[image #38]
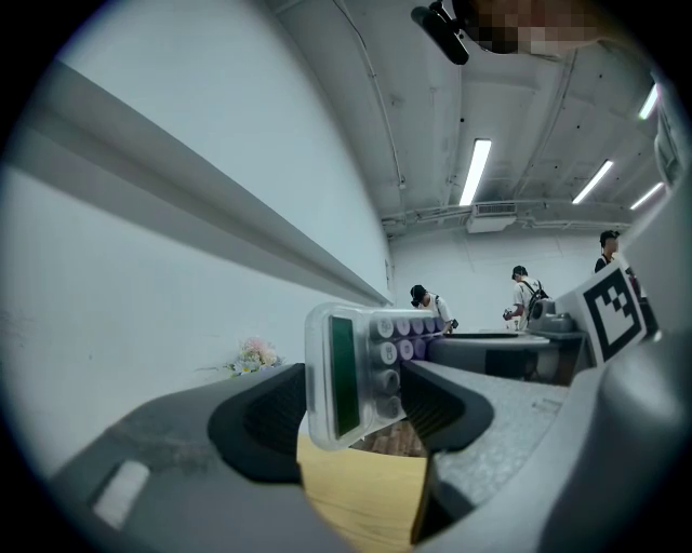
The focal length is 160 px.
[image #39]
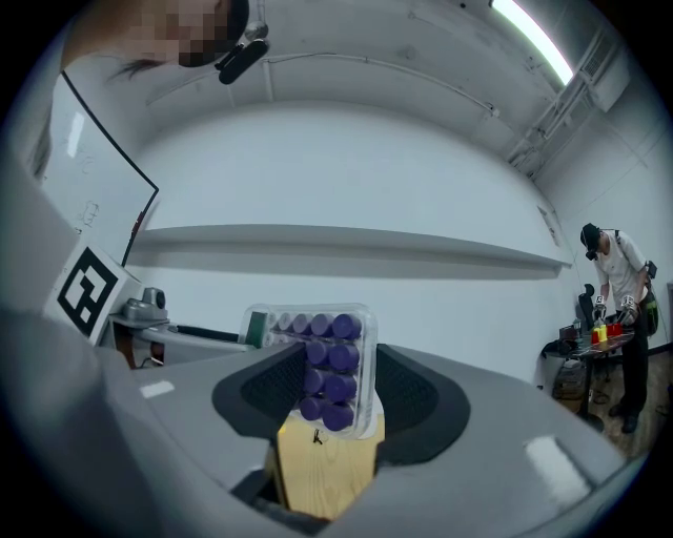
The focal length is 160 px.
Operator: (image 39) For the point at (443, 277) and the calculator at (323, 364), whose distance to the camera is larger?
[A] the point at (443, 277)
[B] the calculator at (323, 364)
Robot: A
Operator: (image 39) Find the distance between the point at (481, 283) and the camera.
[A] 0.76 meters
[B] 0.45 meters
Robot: A
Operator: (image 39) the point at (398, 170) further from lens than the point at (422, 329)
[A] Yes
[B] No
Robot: A
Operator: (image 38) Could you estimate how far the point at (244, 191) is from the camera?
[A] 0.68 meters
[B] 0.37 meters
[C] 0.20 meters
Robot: B
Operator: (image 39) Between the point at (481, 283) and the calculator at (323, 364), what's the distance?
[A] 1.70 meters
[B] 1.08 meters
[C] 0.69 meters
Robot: B
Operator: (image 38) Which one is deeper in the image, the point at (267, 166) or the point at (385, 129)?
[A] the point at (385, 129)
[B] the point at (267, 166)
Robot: A
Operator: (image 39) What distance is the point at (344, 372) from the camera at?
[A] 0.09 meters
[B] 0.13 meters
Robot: A
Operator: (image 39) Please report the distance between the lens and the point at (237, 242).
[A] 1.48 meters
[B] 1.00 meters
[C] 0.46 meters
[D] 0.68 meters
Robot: D
